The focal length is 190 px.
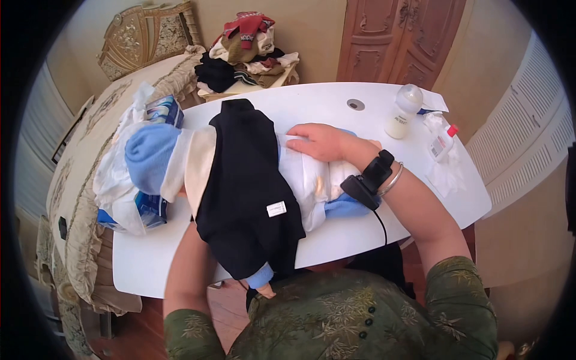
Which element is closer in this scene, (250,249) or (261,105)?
(250,249)

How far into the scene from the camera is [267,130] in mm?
296

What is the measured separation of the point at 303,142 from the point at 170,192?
9.16 inches

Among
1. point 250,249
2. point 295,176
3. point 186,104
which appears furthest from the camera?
point 186,104

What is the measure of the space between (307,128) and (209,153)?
0.550 feet

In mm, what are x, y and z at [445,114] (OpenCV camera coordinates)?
(1370, -693, 1215)

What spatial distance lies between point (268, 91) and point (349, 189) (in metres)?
0.462

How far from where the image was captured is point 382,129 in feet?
1.607

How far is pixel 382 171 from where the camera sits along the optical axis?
0.252 metres

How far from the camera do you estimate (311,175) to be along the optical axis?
0.950 feet

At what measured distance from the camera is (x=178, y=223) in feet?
1.189

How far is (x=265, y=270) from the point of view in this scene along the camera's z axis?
261 mm

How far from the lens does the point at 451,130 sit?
1.105 feet

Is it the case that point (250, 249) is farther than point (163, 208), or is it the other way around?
point (163, 208)

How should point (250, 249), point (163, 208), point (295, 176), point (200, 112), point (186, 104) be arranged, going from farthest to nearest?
point (186, 104)
point (200, 112)
point (163, 208)
point (295, 176)
point (250, 249)

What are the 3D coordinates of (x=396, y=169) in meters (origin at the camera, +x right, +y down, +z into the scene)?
(0.148, -0.030, 0.250)

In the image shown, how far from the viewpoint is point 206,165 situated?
230 mm

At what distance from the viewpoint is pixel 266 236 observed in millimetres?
263

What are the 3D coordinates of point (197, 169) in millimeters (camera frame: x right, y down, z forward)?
(-139, -27, 228)

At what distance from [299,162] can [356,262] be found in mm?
446

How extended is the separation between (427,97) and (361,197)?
0.557 meters

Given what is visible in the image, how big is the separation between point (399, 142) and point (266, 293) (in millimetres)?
503
